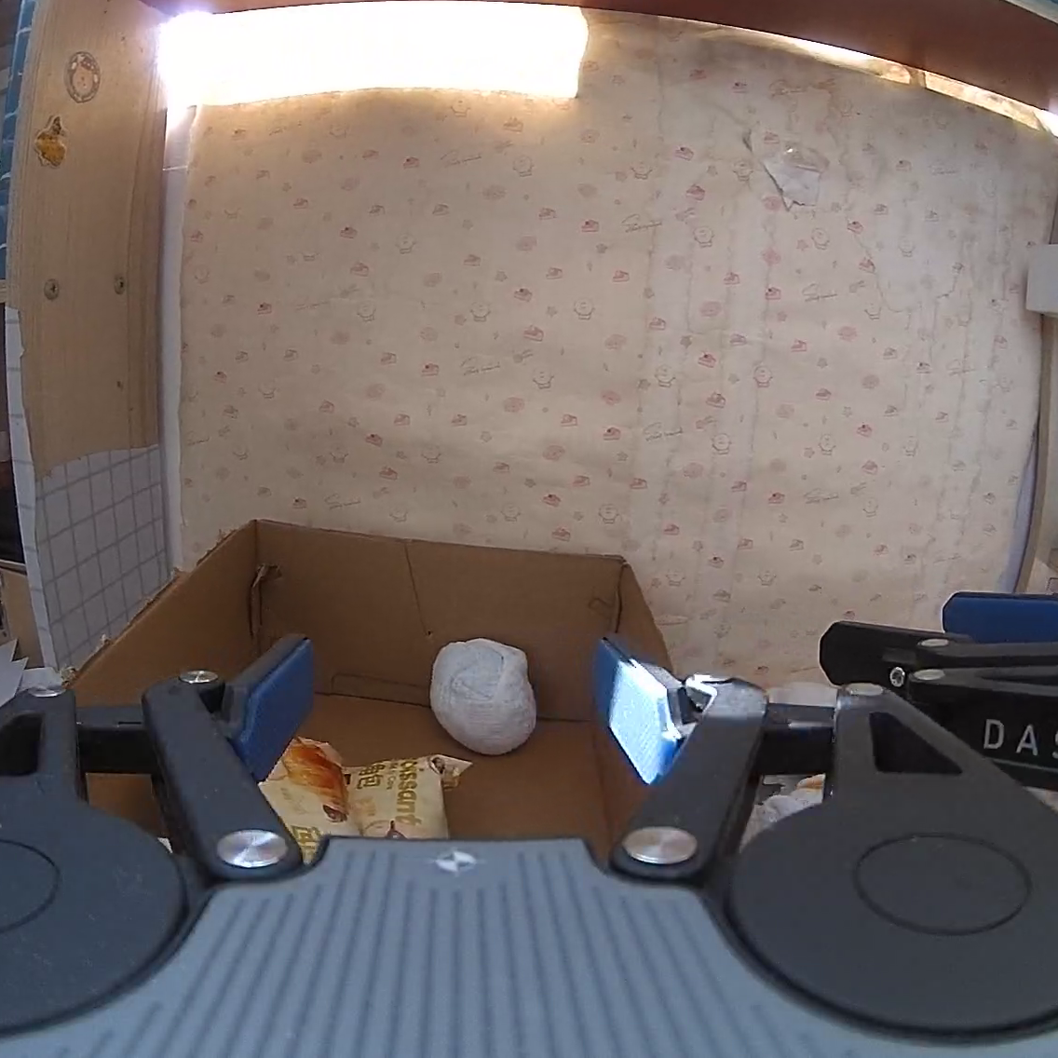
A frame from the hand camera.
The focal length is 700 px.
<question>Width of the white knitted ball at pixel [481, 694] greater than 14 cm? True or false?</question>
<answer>False.</answer>
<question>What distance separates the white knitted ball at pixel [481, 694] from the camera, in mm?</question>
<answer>Approx. 359 mm.</answer>
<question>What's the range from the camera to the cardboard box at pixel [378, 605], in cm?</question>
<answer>Approx. 39.9 cm.</answer>
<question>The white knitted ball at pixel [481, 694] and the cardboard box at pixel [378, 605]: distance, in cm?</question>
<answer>Approx. 8.2 cm.</answer>
